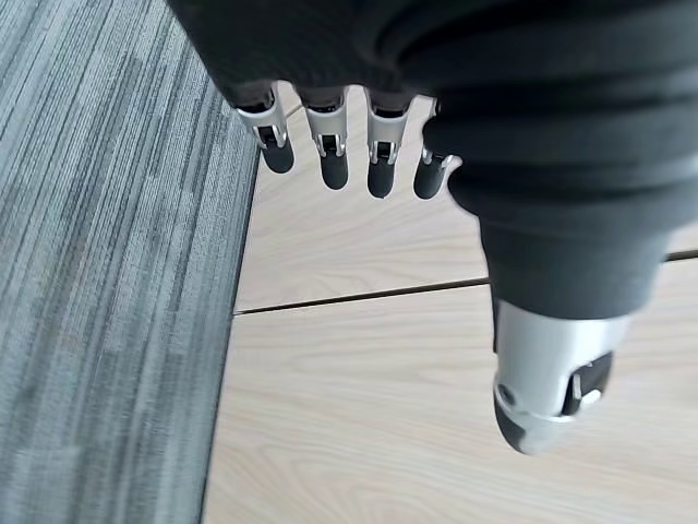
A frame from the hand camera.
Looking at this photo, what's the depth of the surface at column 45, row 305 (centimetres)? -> 52.9 cm
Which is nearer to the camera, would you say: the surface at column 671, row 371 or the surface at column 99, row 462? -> the surface at column 671, row 371
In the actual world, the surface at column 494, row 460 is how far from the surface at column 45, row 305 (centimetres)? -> 65.5 cm
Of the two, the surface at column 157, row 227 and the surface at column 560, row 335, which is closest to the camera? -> the surface at column 560, row 335
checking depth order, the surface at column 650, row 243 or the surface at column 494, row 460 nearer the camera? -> the surface at column 650, row 243
